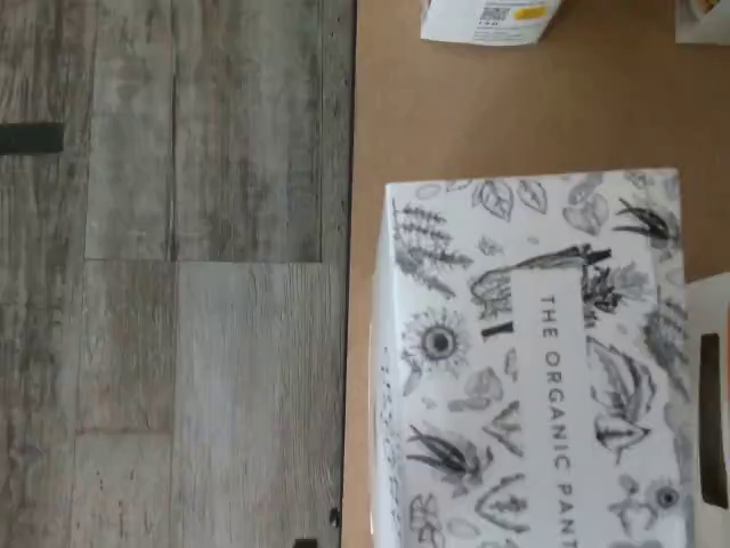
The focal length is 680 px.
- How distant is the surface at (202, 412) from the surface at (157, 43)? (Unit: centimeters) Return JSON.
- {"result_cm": 22}
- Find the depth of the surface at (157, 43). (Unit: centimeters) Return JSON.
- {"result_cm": 41}
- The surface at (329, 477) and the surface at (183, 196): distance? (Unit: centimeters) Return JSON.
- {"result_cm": 18}
